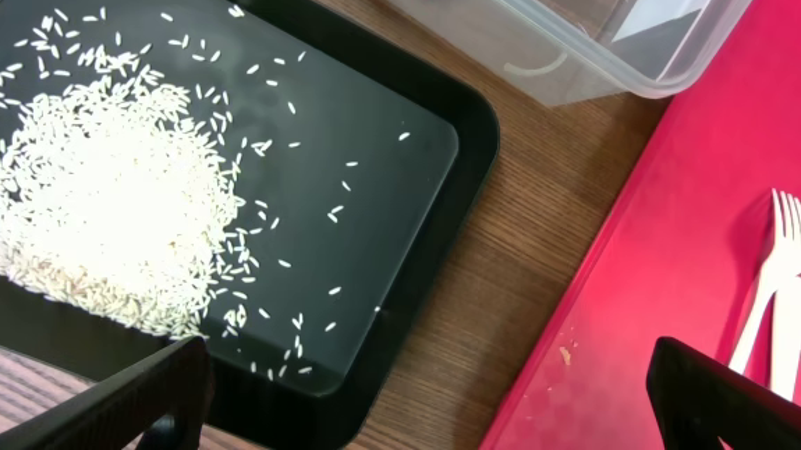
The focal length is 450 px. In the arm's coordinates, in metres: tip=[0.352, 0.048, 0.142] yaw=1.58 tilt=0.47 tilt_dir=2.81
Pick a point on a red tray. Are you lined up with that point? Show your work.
Red tray: pixel (772, 127)
Where the gripper would land: (385, 259)
Gap right in the image ~ 0.242 m
Gap up in the image ~ 0.078 m
Image right, in the arm's axes = (cos(yaw), sin(yaw)) = (cos(1.58), sin(1.58)) = (-0.009, 1.000)
Image up, in the arm's axes = (-sin(yaw), cos(yaw)) = (-1.000, -0.009)
Move = gap right * image right + gap up * image up = 0.242 * (-0.009, 1.000) + 0.078 * (-1.000, -0.009) = (-0.080, 0.241) m
Target = tip + move = (0.352, 0.048) + (-0.080, 0.241) = (0.272, 0.289) m
Distance to move = sqrt((-0.080)**2 + 0.241**2) = 0.254 m
Lined up (within 0.02 m)? 0.254 >= 0.02, so no
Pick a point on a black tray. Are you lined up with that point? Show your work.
Black tray: pixel (375, 255)
Where the gripper would land: (385, 259)
Gap right in the image ~ -0.005 m
Gap up in the image ~ 0.001 m
Image right, in the arm's axes = (cos(yaw), sin(yaw)) = (cos(1.58), sin(1.58)) = (-0.009, 1.000)
Image up, in the arm's axes = (-sin(yaw), cos(yaw)) = (-1.000, -0.009)
Move = gap right * image right + gap up * image up = -0.005 * (-0.009, 1.000) + 0.001 * (-1.000, -0.009) = (-0.001, -0.005) m
Target = tip + move = (0.352, 0.048) + (-0.001, -0.005) = (0.351, 0.043) m
Distance to move = sqrt((-0.001)**2 + (-0.005)**2) = 0.005 m
Lined up (within 0.02 m)? 0.005 < 0.02, so yes
